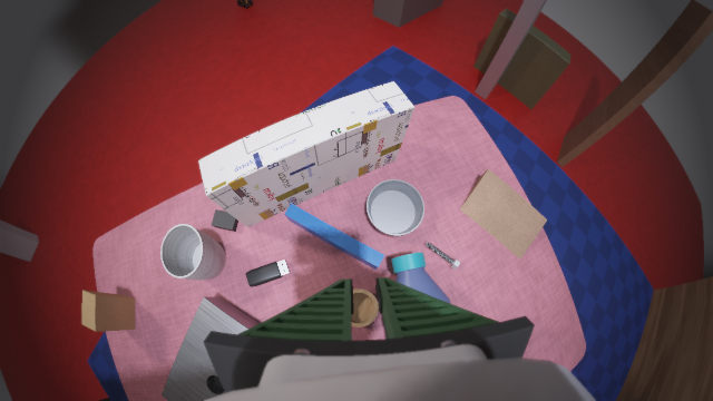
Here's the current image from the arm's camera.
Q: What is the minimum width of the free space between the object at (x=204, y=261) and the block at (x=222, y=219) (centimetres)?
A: 1.4
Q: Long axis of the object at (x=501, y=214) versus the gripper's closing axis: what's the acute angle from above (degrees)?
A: 41
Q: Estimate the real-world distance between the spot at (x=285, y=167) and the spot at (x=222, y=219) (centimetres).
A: 11.6
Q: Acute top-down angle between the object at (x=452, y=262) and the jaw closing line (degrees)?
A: 38
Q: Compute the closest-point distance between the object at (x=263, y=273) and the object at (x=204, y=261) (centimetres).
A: 2.8
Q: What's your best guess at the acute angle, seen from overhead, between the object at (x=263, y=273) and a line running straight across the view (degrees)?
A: 22
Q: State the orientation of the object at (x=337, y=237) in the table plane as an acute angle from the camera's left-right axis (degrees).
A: 29
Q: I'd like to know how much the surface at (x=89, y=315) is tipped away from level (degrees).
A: 2
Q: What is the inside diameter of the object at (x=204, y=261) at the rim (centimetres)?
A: 4.7
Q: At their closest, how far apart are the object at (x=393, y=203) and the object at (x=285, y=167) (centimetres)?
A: 2.3
